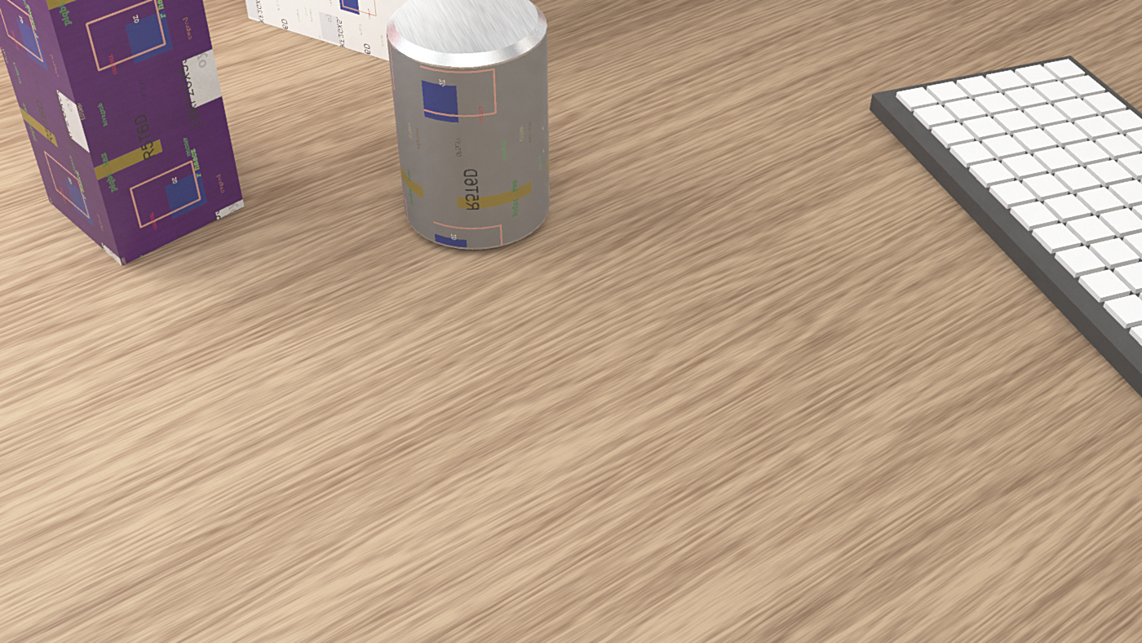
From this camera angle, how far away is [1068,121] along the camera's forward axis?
722mm

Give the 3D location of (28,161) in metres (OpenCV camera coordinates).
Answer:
(-0.293, -0.087, 0.720)

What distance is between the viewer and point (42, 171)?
0.68m

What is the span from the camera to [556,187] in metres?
0.70

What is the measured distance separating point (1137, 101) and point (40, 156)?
59.9cm

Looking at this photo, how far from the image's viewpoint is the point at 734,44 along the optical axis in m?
0.81

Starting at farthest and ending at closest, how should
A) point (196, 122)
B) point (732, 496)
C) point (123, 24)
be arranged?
point (196, 122) > point (123, 24) > point (732, 496)

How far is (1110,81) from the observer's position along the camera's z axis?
780 millimetres

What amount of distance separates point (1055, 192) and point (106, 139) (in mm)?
460

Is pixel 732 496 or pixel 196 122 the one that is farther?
pixel 196 122

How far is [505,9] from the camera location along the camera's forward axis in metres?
0.62

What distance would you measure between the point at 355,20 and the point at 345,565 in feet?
1.29

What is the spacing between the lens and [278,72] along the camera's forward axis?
2.590ft

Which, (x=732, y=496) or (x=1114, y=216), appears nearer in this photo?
(x=732, y=496)

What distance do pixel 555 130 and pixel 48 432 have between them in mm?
316

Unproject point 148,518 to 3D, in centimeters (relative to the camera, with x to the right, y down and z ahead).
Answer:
(-16.8, 7.8, 53.0)

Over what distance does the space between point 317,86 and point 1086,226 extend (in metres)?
0.43

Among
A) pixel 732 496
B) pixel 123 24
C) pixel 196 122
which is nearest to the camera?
pixel 732 496

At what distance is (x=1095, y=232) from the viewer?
643mm

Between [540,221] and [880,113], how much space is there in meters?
0.21

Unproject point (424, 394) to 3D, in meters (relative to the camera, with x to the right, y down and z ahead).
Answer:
(-0.064, 0.032, 0.583)

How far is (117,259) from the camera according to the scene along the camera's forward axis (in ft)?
2.13
